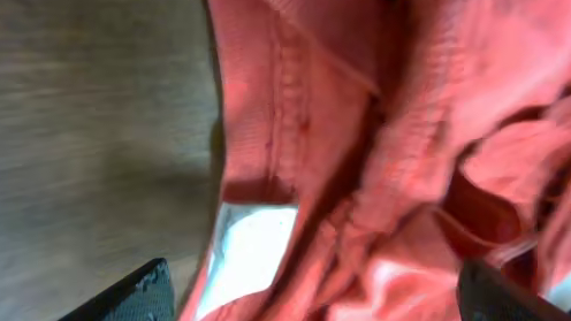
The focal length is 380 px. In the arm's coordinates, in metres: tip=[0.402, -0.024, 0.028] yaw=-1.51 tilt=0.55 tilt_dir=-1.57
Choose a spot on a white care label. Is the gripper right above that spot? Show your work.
White care label: pixel (253, 226)
Spot straight below the gripper: (274, 225)
Gap right in the picture ~ -0.007 m
Gap up in the picture ~ 0.002 m
Picture right, in the arm's axes = (cos(yaw), sin(yaw)) = (cos(-1.51), sin(-1.51)) = (0.061, -0.998)
Picture up, in the arm's axes = (-sin(yaw), cos(yaw)) = (0.998, 0.061)
Move = gap right * picture right + gap up * picture up = -0.007 * (0.061, -0.998) + 0.002 * (0.998, 0.061) = (0.002, 0.007) m
Target = tip + move = (0.402, -0.024) + (0.002, 0.007) = (0.404, -0.017) m
Distance to move = sqrt(0.002**2 + 0.007**2) = 0.007 m
Lined up (within 0.02 m)? 0.007 < 0.02, so yes
